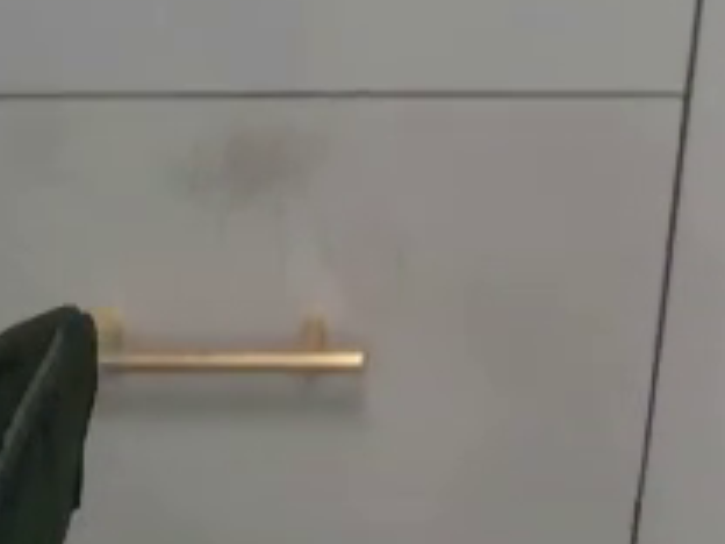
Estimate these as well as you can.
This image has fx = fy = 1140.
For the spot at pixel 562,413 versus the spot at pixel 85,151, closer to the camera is the spot at pixel 85,151.
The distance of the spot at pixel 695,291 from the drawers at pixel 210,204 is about 234 mm.
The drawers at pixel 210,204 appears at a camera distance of 528 mm.
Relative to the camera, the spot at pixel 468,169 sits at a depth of 510 mm.
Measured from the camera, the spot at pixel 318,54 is 481 mm away.
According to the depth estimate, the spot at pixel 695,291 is 544 mm from the camera.
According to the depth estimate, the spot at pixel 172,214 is 532 mm from the camera.
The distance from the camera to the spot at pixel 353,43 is 477 mm.
